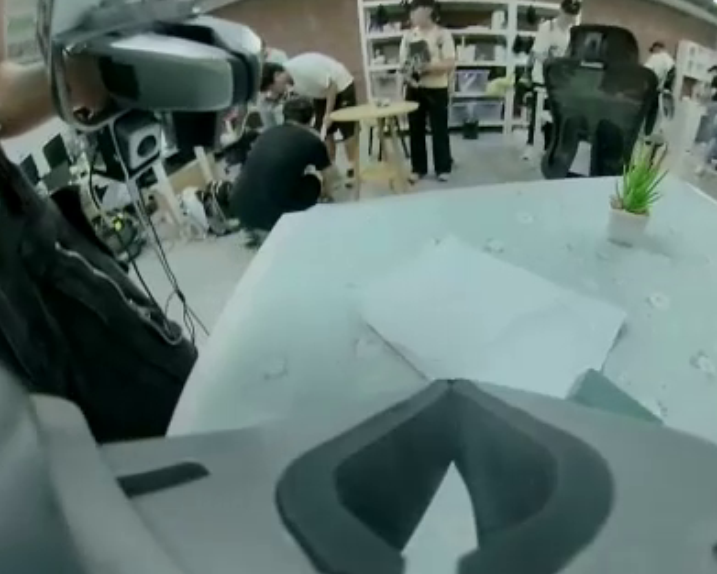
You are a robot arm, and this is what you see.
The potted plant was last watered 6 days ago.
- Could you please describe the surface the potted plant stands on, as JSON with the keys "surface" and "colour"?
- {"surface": "table", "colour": "white"}
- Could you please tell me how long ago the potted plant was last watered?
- 6 days ago
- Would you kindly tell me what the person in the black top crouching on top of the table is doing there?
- That person is crouching on the floor, not the table.
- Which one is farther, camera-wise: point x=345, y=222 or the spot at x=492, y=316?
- Point x=345, y=222
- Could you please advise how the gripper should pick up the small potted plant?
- Grasp it gently by the pot rather than the leaves, and keep it upright.
